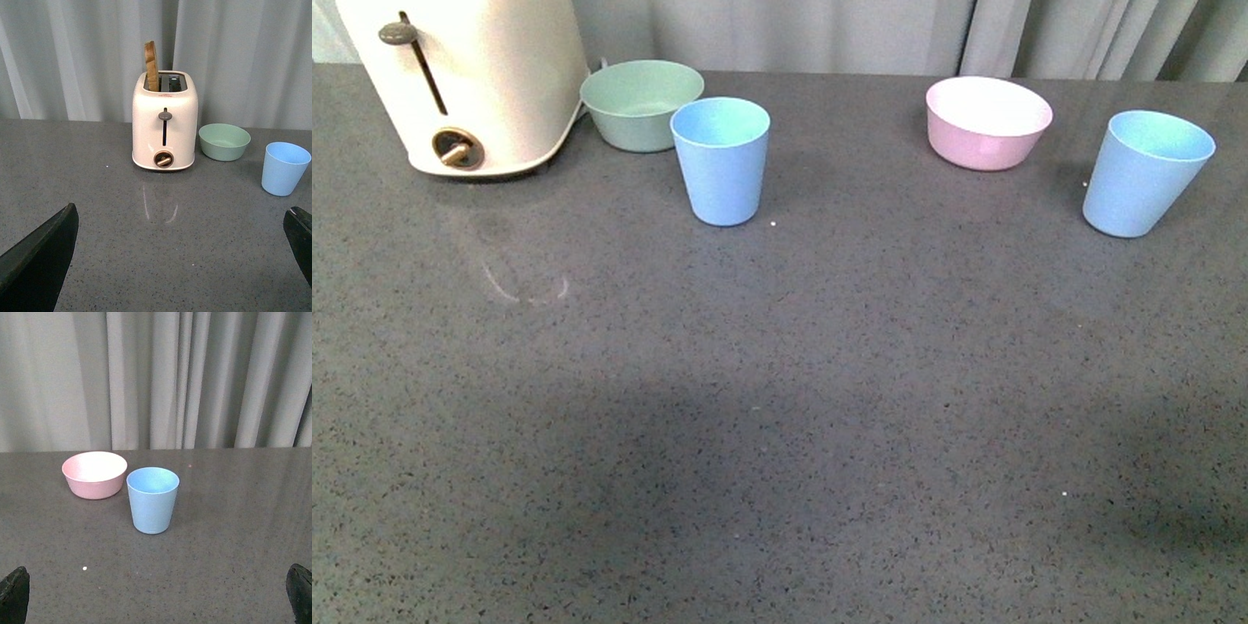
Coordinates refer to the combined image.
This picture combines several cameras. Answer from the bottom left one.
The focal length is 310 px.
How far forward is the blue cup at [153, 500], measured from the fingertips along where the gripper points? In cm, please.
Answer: approx. 30.1 centimetres
